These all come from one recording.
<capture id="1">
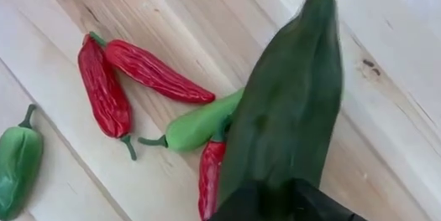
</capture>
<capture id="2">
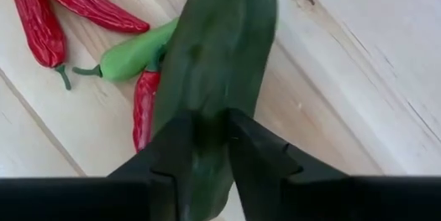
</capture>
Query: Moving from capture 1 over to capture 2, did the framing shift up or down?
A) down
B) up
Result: A) down
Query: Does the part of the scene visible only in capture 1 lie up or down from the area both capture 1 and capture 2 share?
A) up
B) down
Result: A) up
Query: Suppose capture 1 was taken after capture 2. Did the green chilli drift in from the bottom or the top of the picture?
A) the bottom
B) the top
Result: B) the top
